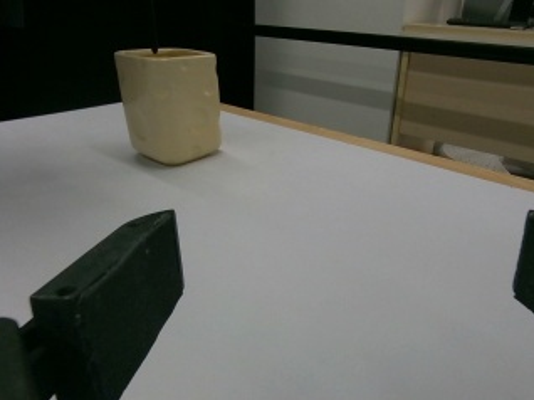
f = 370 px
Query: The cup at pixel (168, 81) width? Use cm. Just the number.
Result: 9.9
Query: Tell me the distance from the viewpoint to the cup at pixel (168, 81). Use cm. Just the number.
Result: 34.8
